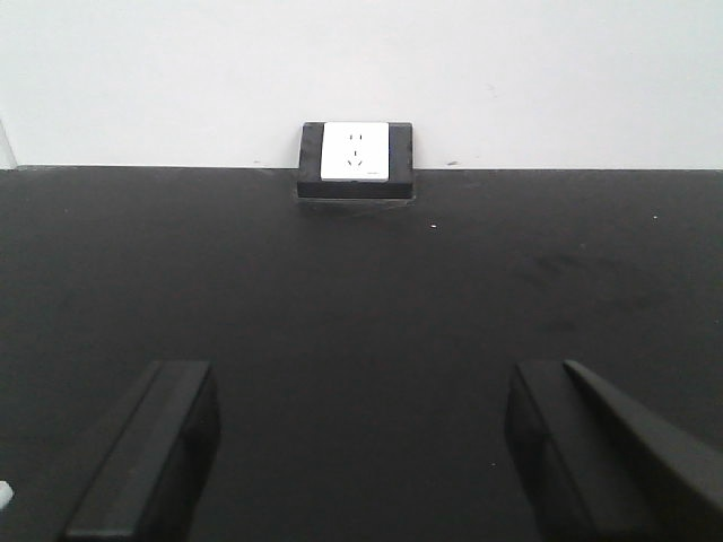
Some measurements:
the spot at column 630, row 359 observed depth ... 481 millimeters
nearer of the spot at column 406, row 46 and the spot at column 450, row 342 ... the spot at column 450, row 342
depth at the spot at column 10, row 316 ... 537 millimeters
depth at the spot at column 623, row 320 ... 522 millimeters
